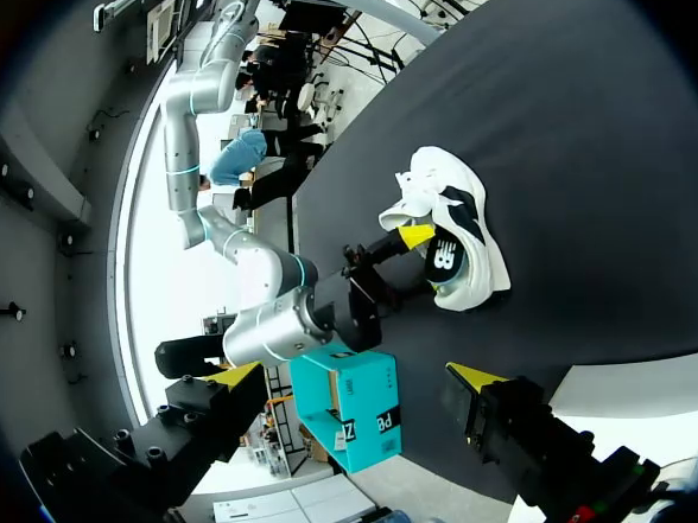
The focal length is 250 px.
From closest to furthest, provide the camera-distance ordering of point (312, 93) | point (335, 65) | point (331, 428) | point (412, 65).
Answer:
point (412, 65) → point (331, 428) → point (312, 93) → point (335, 65)

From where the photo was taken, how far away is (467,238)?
11.68 inches

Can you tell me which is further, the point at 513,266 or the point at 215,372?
the point at 215,372

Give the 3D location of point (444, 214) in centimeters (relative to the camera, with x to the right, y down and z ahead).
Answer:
(12.7, -6.4, 31.4)

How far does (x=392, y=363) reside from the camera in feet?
1.790

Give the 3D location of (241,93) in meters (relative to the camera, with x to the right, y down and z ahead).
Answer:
(-1.920, -3.021, 3.428)

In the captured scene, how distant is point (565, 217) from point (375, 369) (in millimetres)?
474

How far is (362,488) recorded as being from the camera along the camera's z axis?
2.155 metres

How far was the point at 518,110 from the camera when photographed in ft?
0.885

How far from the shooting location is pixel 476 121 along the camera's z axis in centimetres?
34.2

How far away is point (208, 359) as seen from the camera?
2083mm

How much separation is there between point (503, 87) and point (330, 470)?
3881 millimetres

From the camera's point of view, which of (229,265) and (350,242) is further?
(229,265)

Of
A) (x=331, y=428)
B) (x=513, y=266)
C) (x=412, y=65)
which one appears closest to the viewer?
(x=513, y=266)

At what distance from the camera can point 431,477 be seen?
1.296 m

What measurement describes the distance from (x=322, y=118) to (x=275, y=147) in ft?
2.954

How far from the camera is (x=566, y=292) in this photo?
0.234 metres

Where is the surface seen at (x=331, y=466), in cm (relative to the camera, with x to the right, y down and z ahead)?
(-25.9, 280.5, 258.6)

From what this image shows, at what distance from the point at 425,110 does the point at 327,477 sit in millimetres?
3865

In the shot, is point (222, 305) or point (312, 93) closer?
point (312, 93)

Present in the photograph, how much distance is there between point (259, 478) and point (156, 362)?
215.1 cm

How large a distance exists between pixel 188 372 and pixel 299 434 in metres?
2.301

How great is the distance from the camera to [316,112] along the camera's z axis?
2901 millimetres
